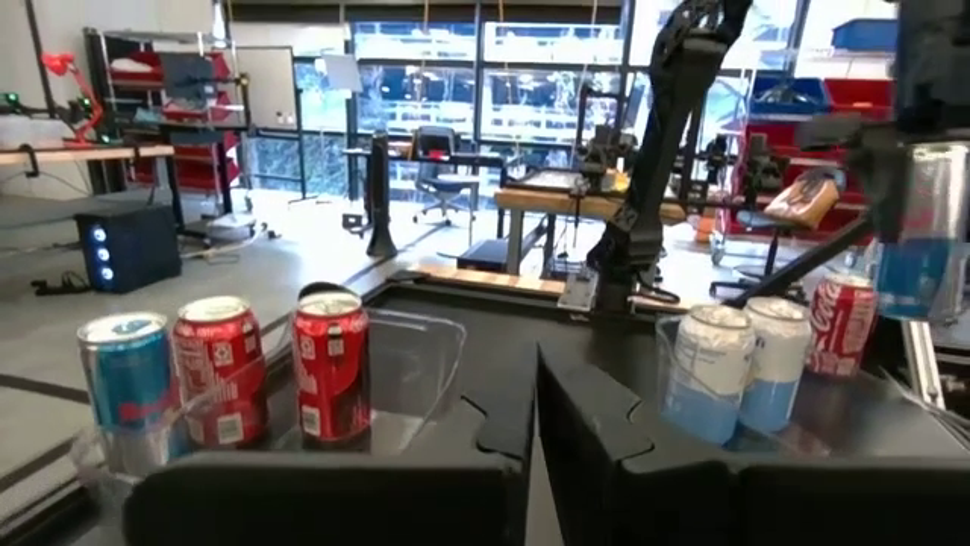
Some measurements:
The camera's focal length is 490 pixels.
Input: How far past the fingertips, in the pointing direction, is the red soda can at column 331, row 328?
Output: Approx. 26.8 cm
Input: From the wrist camera, does the red soda can at column 331, row 328 show up left or right of the gripper?
Output: Left
